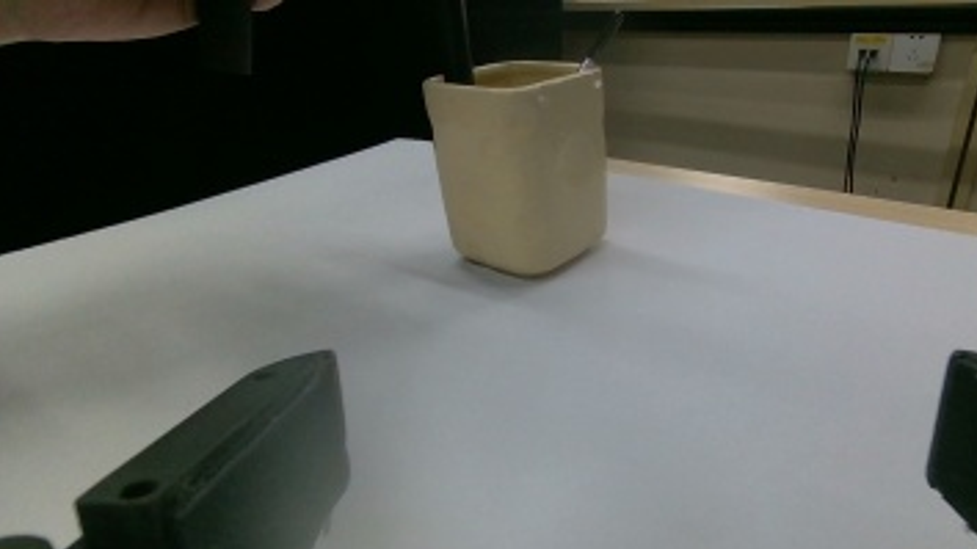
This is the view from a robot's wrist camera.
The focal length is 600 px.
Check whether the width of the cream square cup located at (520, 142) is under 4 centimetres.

nope

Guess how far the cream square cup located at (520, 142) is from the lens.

approximately 12 inches

